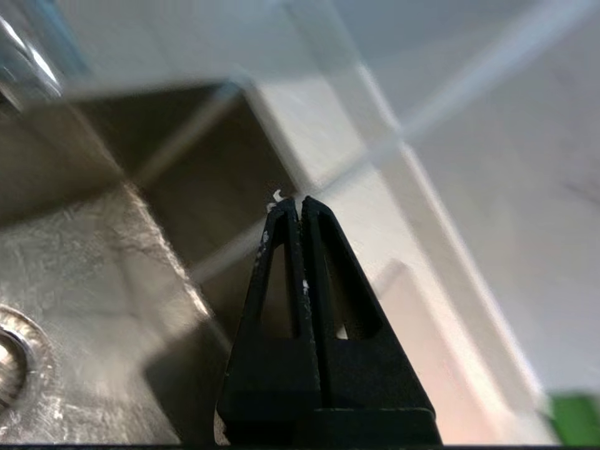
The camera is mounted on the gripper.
- Please tell me the depth of the surface at (538, 73) as seen from the camera.
A) 17 inches
B) 8 inches
- A) 17 inches
- Estimate the real-world distance between the surface at (538, 73) and the surface at (174, 100).
A) 7 inches
B) 14 inches
C) 3 inches
- B) 14 inches
- How much farther away does the surface at (174, 100) sit than the surface at (33, 80)?
A) 5 inches
B) 1 inch
C) 2 inches
- A) 5 inches
- For this image, determine the depth of the surface at (188, 170).
A) 17 inches
B) 8 inches
- A) 17 inches
- So how far is the surface at (584, 327) from the surface at (588, 249)?
A) 2 inches
B) 1 inch
C) 4 inches
D) 8 inches
- C) 4 inches
